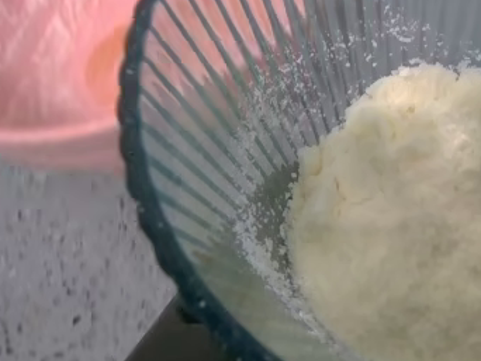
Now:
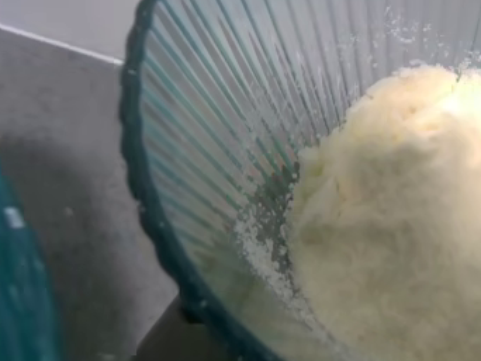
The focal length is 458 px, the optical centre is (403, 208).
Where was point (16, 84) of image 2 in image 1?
out of view
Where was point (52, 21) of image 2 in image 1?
out of view
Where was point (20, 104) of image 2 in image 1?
out of view
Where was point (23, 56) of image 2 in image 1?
out of view
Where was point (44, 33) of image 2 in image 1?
out of view
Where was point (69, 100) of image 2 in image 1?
out of view
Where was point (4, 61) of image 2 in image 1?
out of view
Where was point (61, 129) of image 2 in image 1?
out of view
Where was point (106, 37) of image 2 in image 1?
out of view
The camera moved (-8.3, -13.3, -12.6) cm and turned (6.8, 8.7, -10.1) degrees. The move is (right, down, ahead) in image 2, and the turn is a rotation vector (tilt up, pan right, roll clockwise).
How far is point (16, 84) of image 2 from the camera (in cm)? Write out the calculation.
Match in image 1: out of view, so can't triangulate
Depth ≈ 32.2 cm
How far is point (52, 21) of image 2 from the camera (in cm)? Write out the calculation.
Match in image 1: out of view, so can't triangulate
Depth ≈ 32.5 cm
